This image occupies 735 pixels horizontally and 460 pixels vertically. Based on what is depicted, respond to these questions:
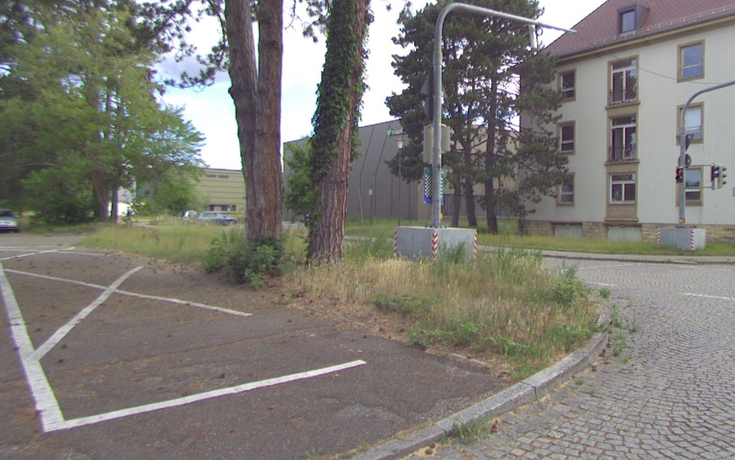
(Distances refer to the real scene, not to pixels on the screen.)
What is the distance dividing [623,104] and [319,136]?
29.0 metres

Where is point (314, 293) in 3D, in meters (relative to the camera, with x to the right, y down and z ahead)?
(-0.78, 0.92, 8.41)

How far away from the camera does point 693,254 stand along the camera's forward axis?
19.9 m

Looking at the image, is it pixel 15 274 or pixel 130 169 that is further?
pixel 130 169

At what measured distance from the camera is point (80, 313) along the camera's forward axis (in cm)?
737

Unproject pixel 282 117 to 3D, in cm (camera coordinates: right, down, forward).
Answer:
(-163, -209, 1065)

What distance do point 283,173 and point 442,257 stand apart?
3538 mm

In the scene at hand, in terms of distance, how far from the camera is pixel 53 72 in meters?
36.2

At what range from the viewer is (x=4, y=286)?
9.19 m

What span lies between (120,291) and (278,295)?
2.56m

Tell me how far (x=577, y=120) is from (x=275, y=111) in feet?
99.1

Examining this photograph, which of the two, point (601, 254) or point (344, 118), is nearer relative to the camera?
point (344, 118)

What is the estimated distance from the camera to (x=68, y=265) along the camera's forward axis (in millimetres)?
12385

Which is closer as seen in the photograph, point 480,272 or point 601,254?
point 480,272

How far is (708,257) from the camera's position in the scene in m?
19.0

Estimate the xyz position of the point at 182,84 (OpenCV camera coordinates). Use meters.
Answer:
(-5.20, -3.96, 15.88)

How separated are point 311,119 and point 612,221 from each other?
95.6ft

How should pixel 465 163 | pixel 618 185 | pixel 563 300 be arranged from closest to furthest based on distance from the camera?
1. pixel 563 300
2. pixel 465 163
3. pixel 618 185

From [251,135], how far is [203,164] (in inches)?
1113

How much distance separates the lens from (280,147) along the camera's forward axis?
10.8m

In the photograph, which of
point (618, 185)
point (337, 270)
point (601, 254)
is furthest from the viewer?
point (618, 185)

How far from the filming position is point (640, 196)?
32223 millimetres

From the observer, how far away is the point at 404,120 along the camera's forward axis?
1386 inches
